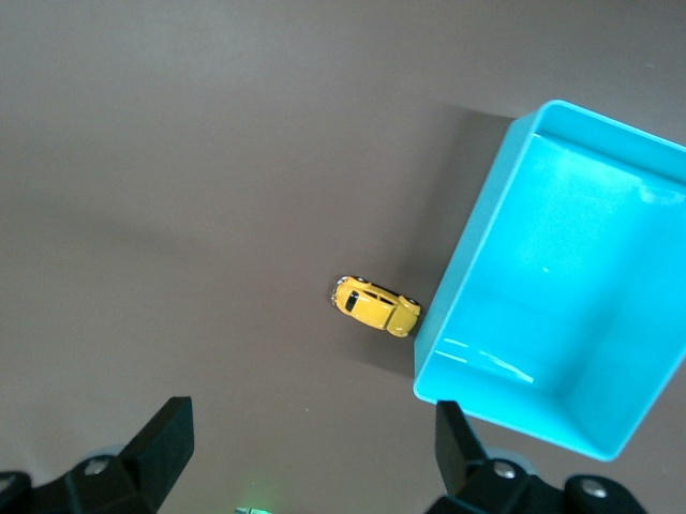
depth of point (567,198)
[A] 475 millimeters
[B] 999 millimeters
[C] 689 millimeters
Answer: A
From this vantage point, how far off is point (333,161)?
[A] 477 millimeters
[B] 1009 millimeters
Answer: A
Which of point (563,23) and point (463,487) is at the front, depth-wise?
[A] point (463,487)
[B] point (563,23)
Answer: A
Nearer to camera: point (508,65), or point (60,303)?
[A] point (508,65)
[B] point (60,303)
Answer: A
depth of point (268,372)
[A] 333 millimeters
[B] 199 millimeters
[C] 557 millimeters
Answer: C
